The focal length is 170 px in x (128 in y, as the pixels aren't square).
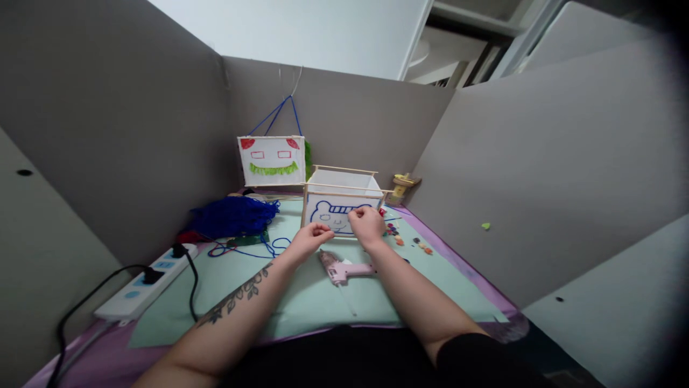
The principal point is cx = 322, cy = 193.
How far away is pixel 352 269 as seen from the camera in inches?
15.14

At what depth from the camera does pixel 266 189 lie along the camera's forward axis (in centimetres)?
75.9

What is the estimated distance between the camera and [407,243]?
53.9cm

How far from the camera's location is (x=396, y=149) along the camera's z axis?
1.16 metres

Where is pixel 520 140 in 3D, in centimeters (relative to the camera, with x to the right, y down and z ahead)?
(53.4, -19.1, 45.7)

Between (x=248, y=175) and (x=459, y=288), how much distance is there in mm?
682

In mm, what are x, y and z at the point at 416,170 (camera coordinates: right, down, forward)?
(411, -136, 740)

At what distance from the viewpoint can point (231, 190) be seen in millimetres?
665

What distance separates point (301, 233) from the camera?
1.218ft

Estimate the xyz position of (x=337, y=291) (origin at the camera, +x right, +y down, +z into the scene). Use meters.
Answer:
(0.032, 0.268, 0.350)

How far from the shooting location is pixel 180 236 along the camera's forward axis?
0.41 metres

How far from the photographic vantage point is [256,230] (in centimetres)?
47.6

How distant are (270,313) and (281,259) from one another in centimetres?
11.5

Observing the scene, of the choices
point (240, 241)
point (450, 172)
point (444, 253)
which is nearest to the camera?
point (240, 241)

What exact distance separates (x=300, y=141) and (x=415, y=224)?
0.59 metres

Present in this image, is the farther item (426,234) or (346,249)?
(426,234)

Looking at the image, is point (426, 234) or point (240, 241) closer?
point (240, 241)

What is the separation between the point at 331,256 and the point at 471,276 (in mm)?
372

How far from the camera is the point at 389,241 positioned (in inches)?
20.95

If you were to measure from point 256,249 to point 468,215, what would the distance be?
647mm

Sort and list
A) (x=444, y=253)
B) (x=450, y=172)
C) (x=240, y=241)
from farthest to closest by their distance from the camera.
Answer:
(x=450, y=172)
(x=444, y=253)
(x=240, y=241)

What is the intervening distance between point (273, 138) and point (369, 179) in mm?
364
